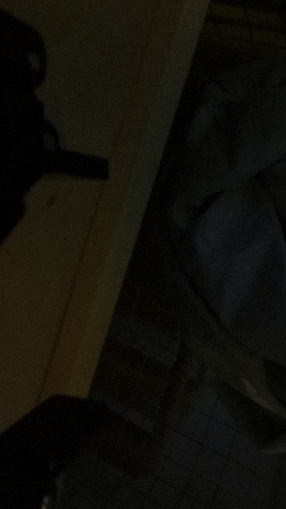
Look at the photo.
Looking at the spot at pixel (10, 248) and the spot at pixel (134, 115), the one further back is the spot at pixel (10, 248).
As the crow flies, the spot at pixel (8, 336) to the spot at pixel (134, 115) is 15.4 centimeters.
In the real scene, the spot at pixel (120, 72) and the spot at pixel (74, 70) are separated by 3.1 centimeters, point to point.
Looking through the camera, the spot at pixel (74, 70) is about 26.3 centimeters away.
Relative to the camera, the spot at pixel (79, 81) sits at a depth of 26.2 centimeters.
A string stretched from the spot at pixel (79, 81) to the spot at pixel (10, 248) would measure 10.9 centimeters.
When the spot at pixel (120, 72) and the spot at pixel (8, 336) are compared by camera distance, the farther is the spot at pixel (8, 336).
